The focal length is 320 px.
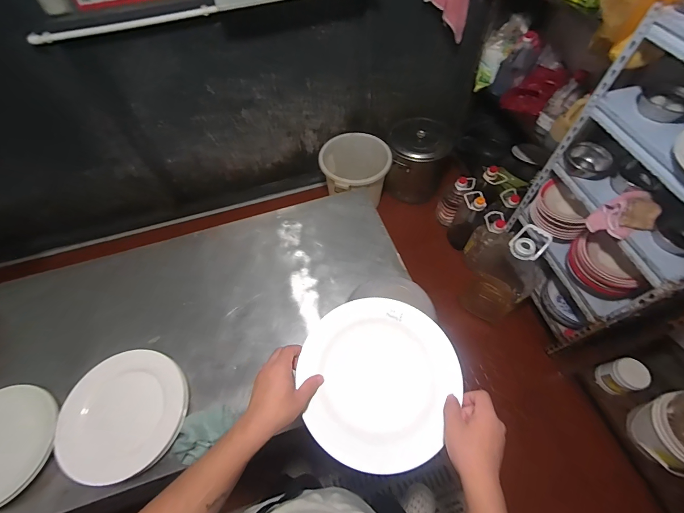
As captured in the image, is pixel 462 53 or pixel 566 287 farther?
pixel 462 53

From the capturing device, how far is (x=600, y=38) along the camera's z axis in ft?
3.072

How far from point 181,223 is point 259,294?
56.45 inches

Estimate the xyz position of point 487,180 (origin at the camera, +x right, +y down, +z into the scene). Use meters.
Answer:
(0.789, -0.410, 1.743)

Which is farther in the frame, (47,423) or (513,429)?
(513,429)

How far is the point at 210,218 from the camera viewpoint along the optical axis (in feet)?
6.707

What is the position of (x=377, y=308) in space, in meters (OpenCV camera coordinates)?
(0.068, 0.099, 0.611)

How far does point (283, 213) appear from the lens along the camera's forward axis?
1.001m

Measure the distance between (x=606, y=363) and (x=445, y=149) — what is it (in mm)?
1214

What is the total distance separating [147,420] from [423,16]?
6.364 ft

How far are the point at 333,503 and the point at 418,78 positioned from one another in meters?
1.938

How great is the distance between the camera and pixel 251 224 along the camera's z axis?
37.92 inches

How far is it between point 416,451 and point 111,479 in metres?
0.595

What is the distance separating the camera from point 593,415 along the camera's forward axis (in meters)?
1.387

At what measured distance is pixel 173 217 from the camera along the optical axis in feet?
6.935

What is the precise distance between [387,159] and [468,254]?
0.666 metres

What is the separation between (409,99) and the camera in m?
1.863

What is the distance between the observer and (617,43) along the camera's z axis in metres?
0.910

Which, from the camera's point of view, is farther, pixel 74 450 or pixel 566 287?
pixel 566 287

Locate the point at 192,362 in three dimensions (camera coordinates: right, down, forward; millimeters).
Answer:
(-353, 251, 762)

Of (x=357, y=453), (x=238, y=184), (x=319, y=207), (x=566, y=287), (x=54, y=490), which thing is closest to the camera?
(x=357, y=453)

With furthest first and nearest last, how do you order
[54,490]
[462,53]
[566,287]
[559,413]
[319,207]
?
[462,53]
[559,413]
[566,287]
[319,207]
[54,490]

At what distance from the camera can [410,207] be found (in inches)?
77.51
